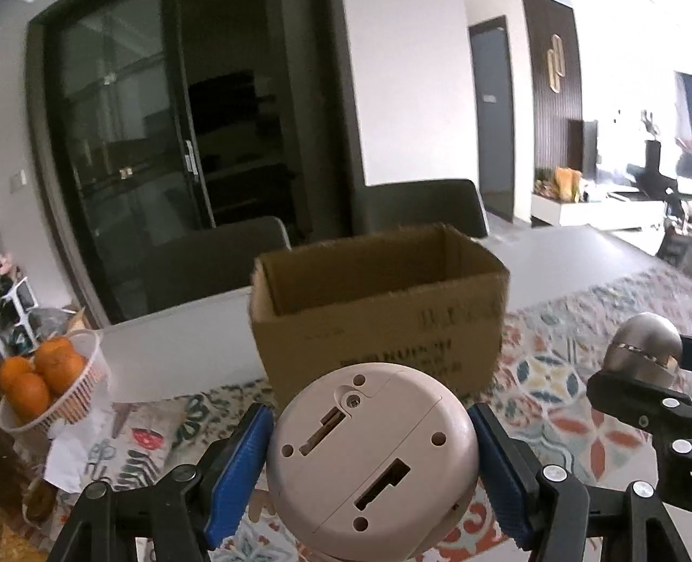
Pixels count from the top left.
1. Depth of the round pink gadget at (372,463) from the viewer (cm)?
The camera is 8.5 cm from the round pink gadget at (372,463).
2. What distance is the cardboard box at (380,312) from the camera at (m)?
I'd estimate 0.267 m.
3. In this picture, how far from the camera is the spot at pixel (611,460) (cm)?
About 21.5 cm from the camera.
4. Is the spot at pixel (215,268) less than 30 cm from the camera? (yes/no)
No.
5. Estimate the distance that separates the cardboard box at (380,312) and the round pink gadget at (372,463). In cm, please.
Close to 18.5 cm.
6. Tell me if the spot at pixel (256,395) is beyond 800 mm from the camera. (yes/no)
No.
